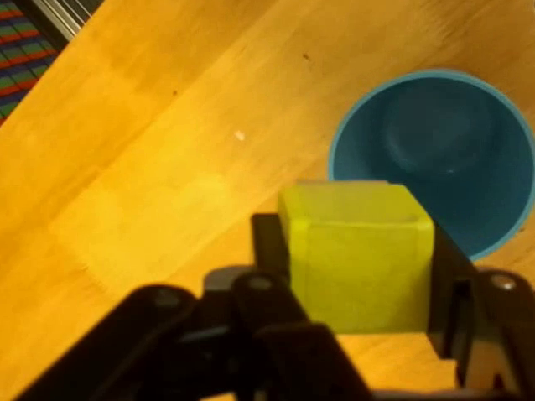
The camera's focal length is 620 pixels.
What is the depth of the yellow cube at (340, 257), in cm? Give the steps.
True size ~ 3.5 cm
Edges: (288, 257), (432, 257)
Apparent size = 432 - 288 = 144 px
Depth = focal length * true size / apparent size = 620 * 3.5 / 144 = 15.1 cm
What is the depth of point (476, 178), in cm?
29.9
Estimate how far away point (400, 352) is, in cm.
35.9
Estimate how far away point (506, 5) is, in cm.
28.3
